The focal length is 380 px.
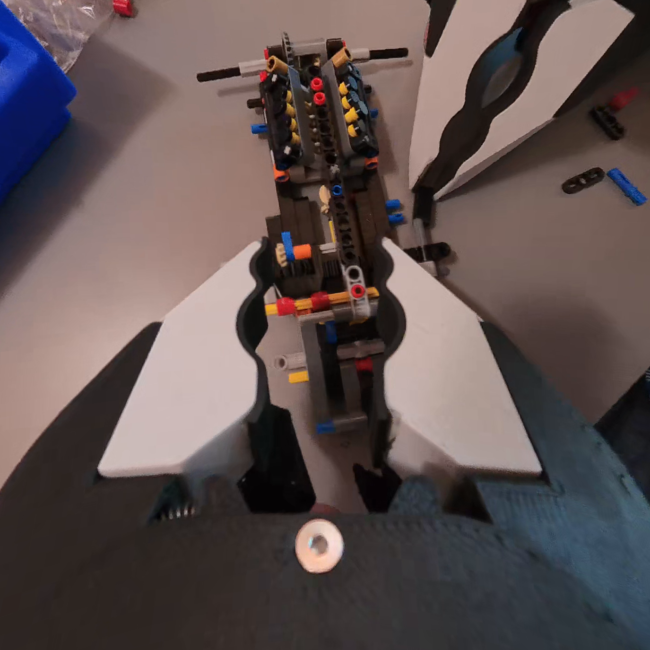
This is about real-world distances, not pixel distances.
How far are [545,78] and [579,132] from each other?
0.270ft

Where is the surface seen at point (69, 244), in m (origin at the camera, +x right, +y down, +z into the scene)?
(-0.139, -0.045, 0.202)

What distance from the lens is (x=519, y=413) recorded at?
0.241 feet

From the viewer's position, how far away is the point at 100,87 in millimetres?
209

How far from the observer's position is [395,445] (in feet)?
0.241

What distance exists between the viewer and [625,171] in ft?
0.681

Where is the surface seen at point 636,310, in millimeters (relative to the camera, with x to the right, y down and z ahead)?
(163, -9, 201)

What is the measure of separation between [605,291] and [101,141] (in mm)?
290

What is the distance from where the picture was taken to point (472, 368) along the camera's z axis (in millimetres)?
82

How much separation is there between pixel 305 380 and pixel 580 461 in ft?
0.440

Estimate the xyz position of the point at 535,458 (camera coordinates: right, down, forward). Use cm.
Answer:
(3.5, 2.2, 6.7)

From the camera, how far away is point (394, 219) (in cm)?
19.7

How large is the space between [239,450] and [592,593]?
55 mm

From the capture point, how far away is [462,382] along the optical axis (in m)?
0.079

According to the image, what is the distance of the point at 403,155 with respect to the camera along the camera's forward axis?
208 millimetres

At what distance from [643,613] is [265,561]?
4.7cm

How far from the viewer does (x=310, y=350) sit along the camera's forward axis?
187 millimetres
